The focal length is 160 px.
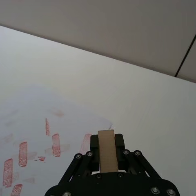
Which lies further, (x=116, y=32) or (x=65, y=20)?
(x=65, y=20)

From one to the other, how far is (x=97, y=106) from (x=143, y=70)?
0.506 ft

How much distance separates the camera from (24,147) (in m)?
0.27

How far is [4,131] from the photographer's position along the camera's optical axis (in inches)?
11.46

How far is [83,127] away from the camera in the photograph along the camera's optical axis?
298mm

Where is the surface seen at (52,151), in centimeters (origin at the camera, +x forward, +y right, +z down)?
(27.0, -7.7, 9.0)

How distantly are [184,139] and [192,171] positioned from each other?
0.181 ft

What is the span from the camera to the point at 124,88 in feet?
1.17

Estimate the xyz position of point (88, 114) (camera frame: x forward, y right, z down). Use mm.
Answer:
(315, -19, 32)

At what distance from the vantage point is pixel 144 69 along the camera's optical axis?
1.290 feet

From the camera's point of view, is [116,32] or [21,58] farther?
[21,58]

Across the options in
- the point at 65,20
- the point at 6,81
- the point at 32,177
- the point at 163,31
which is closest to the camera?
the point at 32,177

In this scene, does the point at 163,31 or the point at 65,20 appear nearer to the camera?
the point at 163,31

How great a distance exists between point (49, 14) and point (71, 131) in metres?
0.31

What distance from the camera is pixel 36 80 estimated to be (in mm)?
371

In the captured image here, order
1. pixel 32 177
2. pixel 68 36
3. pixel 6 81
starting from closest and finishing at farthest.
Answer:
pixel 32 177 → pixel 6 81 → pixel 68 36

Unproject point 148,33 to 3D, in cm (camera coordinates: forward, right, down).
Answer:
(33.7, 10.6, -13.6)

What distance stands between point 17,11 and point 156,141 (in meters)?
0.49

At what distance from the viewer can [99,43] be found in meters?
0.41

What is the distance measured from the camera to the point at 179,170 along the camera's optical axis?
253 millimetres

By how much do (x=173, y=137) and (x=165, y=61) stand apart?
17.5 centimetres

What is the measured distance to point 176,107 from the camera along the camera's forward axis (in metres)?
0.33

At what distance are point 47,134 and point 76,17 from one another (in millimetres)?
279
